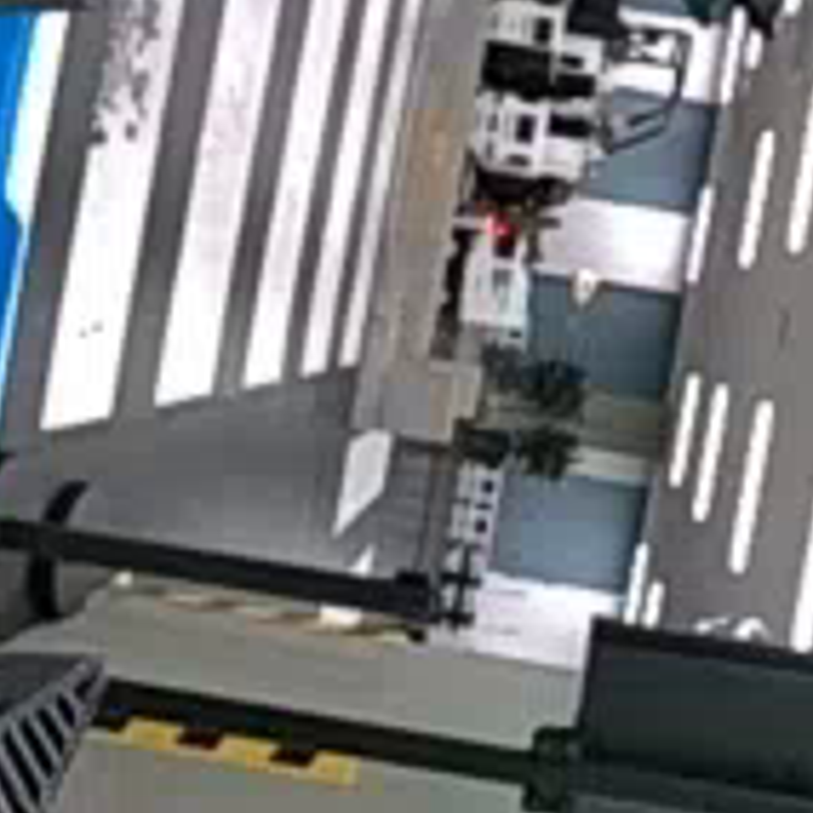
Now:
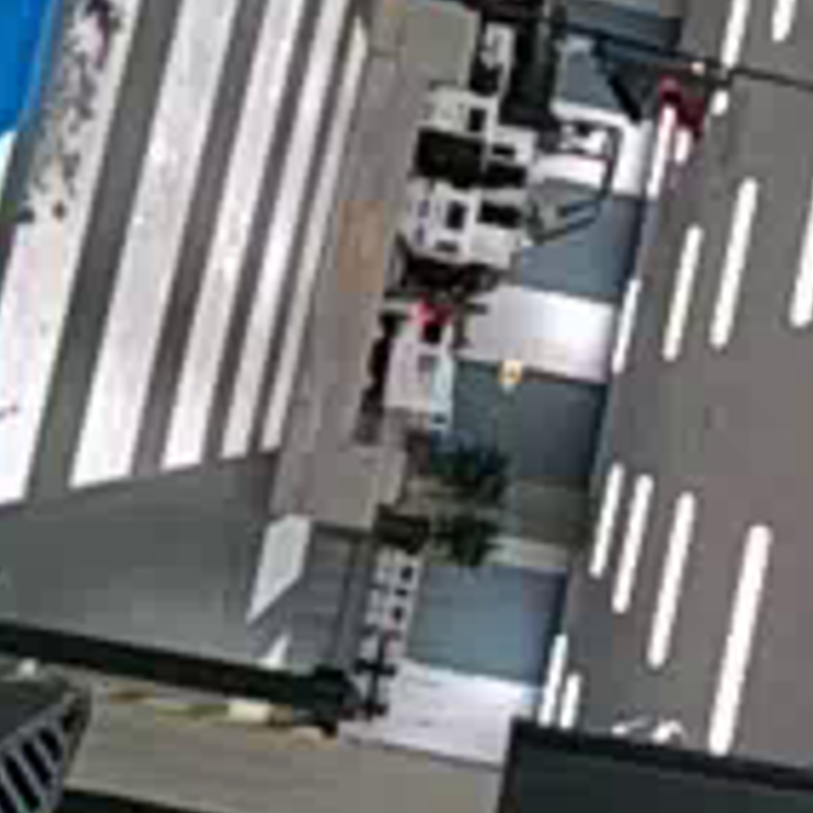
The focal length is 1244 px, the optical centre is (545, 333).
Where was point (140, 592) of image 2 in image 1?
[228, 507]
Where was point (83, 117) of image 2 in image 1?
[148, 36]
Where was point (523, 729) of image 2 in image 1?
[605, 627]
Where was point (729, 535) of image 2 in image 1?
[809, 441]
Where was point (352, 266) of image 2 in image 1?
[423, 181]
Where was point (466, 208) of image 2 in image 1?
[535, 121]
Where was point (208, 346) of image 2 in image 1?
[283, 265]
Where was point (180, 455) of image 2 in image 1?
[260, 373]
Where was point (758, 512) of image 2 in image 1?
out of view
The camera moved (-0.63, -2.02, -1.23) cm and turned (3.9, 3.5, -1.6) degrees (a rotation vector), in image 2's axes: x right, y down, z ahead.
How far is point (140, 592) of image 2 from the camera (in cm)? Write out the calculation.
Match in image 1: (228, 507)
Lens distortion: small
Corrected for the turn = (228, 507) rotated by (-3.9, -3.5, 1.6) degrees = (135, 588)
Disparity in x = 135 − 140 = -5 px, too small to triangulate
Depth by eye ≈ 428.1 cm
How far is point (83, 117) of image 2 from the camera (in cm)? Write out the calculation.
Match in image 1: (148, 36)
Lens distortion: small
Corrected for the turn = (148, 36) rotated by (-3.9, -3.5, 1.6) degrees = (76, 107)
Disparity in y = 107 − 117 = -10 px
Pixels from centre = 107 − 333 = -226 px
Depth = (focal length × move down − pixels from centre × move ahead) ÷ disparity = (1244 × (-2.02) − (-226) × (-1.23)) ÷ (-10) = (-2512.88 − 277.98) ÷ (-10) = -2790.86 ÷ (-10) = 279.1 cm
